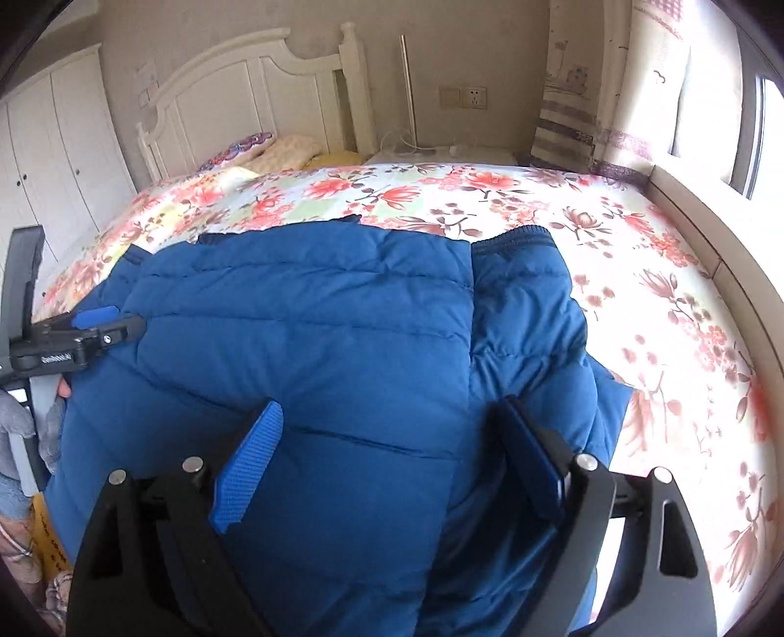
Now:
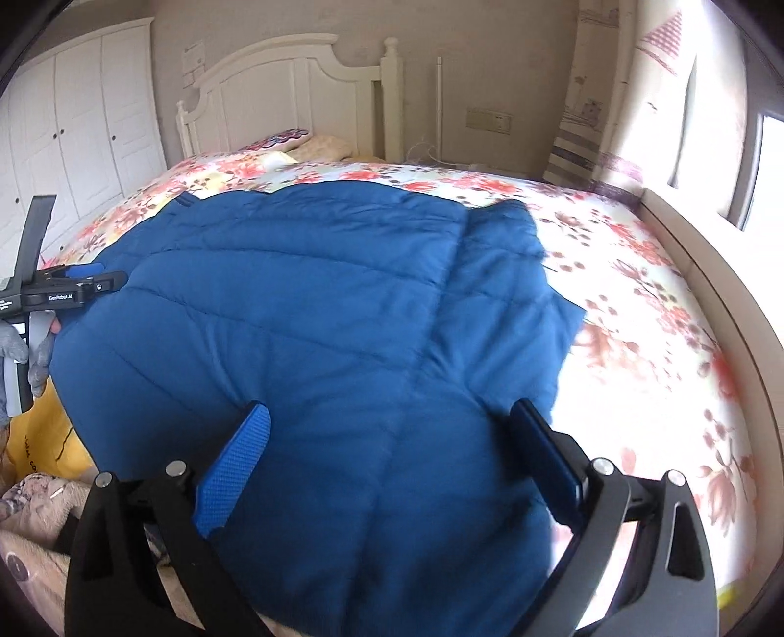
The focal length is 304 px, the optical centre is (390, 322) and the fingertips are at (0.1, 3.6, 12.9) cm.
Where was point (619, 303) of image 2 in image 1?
[657, 342]
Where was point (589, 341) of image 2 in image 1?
[631, 417]
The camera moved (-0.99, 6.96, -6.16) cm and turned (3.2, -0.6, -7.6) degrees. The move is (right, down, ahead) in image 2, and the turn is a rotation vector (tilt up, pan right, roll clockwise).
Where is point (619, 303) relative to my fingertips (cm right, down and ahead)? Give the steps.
Match in image 1: (657, 342)
Lens distortion: too large to triangulate
Depth by eye ≈ 22.3 cm
Right of the camera ≈ 21.4 cm
Down from the camera ≈ -1.8 cm
From the fingertips = (right, down, depth) - fingertips = (21.4, -1.8, 22.3) - (0.1, 3.6, 12.9) = (21.3, -5.4, 9.4) cm
Would closing now pinch that exact spot? no
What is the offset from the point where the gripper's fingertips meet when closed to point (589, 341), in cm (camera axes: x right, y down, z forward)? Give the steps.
Match in image 1: (631, 417)
Lens distortion: too large to triangulate
Depth by eye ≈ 19.1 cm
Right of the camera ≈ 14.9 cm
Down from the camera ≈ 1.4 cm
From the fingertips = (right, down, depth) - fingertips = (14.9, 1.4, 19.1) - (0.1, 3.6, 12.9) = (14.8, -2.2, 6.2) cm
Would closing now pinch that exact spot? no
